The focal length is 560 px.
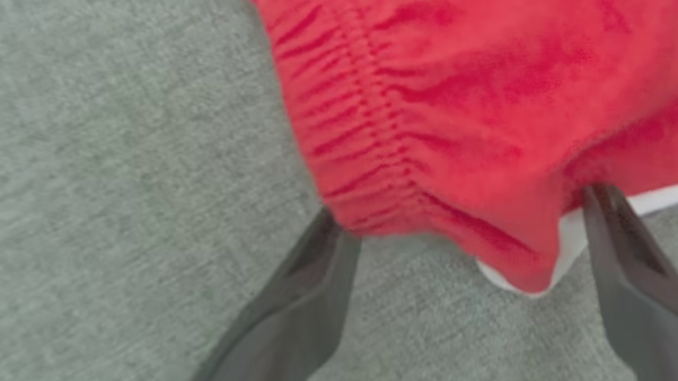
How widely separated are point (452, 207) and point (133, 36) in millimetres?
67

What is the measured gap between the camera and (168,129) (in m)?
0.107

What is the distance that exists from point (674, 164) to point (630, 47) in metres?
0.031

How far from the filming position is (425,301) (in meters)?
0.104

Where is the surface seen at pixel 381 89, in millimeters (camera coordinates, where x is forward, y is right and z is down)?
(82, 6, -15)

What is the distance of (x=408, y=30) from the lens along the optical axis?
83 millimetres

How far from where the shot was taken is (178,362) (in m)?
0.105

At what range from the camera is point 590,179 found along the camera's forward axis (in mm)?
96

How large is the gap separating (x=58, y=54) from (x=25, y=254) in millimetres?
35

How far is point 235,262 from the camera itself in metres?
0.105

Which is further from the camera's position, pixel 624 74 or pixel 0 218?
pixel 0 218

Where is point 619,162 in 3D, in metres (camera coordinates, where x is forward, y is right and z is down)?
(0.097, 0.053, -0.005)

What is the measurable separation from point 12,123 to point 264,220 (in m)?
0.046

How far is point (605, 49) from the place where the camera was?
0.085 m

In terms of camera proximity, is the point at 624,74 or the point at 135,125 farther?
the point at 135,125

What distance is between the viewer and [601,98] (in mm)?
83

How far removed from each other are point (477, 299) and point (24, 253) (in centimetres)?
7.9

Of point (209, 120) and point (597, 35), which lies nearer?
point (597, 35)

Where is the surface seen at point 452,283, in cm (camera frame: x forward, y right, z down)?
(10.3, 2.1, 1.8)

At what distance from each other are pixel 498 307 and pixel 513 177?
33 millimetres

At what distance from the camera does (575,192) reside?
9.6 centimetres
